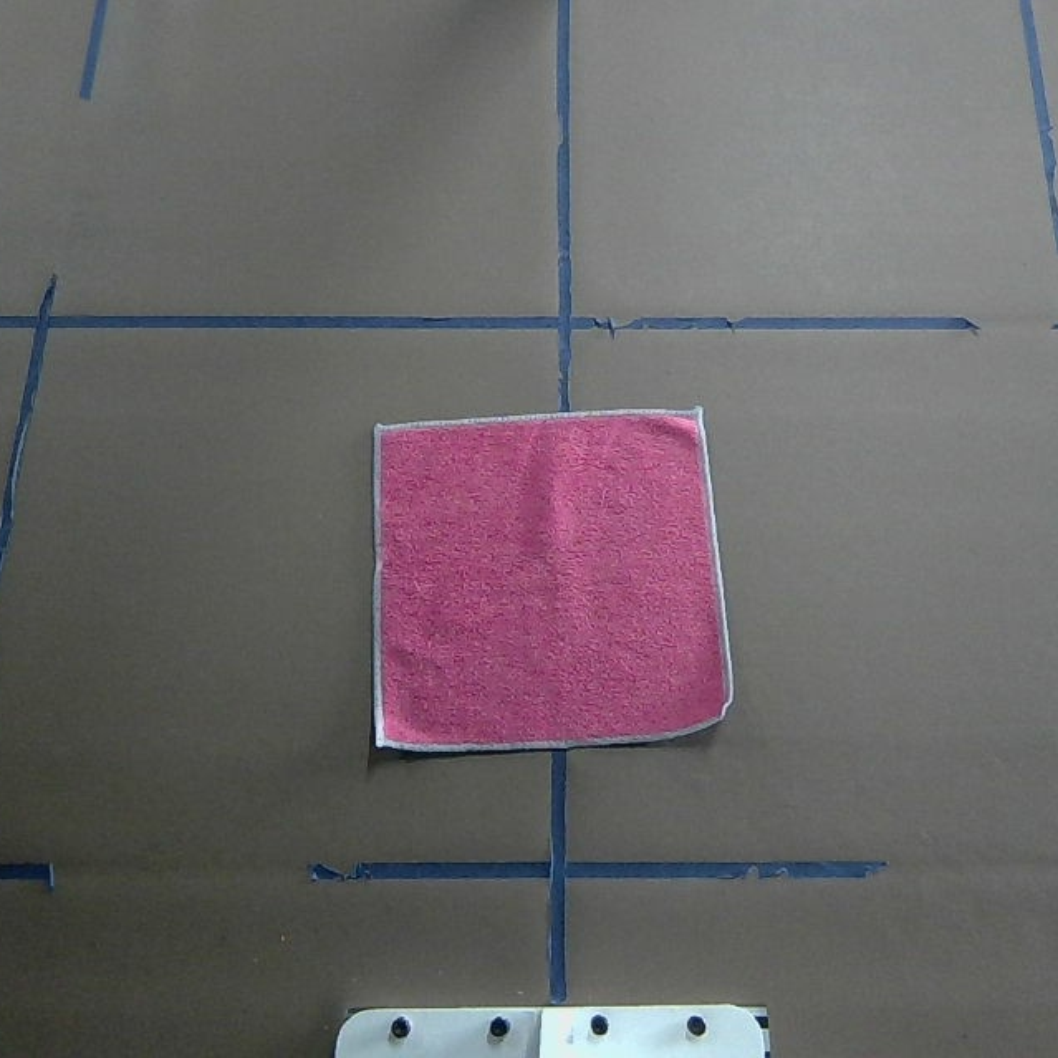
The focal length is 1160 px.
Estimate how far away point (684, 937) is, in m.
0.742
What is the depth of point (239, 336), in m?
0.892
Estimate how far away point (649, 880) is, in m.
0.755
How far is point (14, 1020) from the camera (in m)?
0.718
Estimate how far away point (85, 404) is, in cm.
86.5
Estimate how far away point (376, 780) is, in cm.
77.6
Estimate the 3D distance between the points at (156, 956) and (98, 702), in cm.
17.1
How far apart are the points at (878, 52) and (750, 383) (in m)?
0.332
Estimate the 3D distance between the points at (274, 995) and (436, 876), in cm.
12.1
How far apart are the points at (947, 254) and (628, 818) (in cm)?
50.5
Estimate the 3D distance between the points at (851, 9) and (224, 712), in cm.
77.3
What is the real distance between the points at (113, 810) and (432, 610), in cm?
24.5
